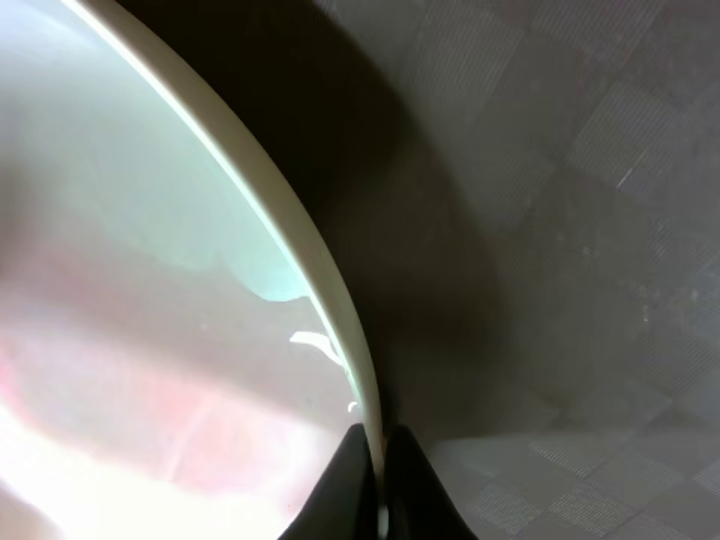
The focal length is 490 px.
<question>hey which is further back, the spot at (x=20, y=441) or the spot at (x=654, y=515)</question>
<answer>The spot at (x=20, y=441).</answer>
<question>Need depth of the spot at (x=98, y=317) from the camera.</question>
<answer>Roughly 11.2 cm.</answer>
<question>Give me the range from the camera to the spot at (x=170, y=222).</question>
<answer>Roughly 8.9 cm.</answer>
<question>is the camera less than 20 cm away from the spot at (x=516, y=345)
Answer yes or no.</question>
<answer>Yes.</answer>
